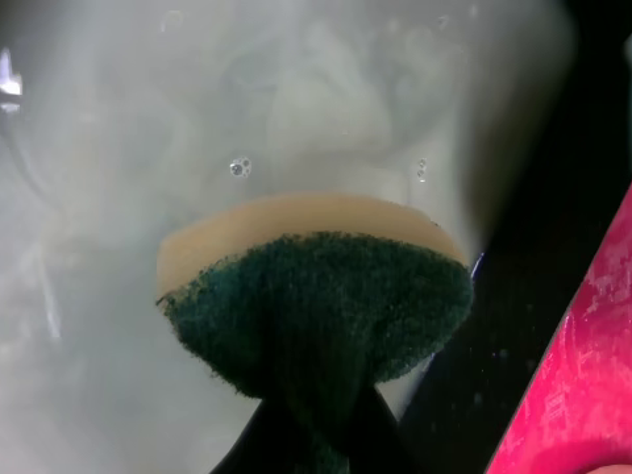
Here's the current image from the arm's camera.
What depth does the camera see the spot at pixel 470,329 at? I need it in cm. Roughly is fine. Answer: The spot at pixel 470,329 sits about 16 centimeters away.
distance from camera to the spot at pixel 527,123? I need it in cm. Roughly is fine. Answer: Roughly 17 centimeters.
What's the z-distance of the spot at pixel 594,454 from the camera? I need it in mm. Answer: About 229 millimeters.
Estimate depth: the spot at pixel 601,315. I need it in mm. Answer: That's 208 millimeters.
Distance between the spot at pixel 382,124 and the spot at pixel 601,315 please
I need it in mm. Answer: Just about 156 millimeters.
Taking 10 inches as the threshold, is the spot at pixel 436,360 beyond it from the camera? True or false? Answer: false
